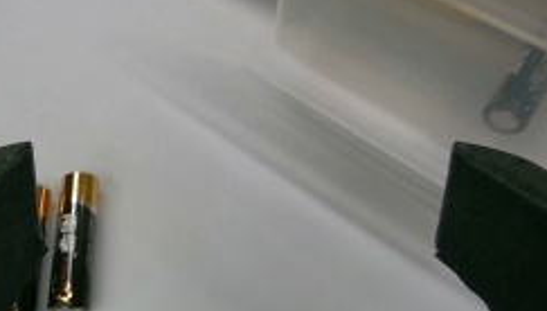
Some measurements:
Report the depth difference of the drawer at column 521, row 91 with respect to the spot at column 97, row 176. 37 millimeters
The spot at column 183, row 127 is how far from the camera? 202 millimeters
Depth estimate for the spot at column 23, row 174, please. 84 millimeters
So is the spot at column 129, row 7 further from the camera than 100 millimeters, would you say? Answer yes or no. yes
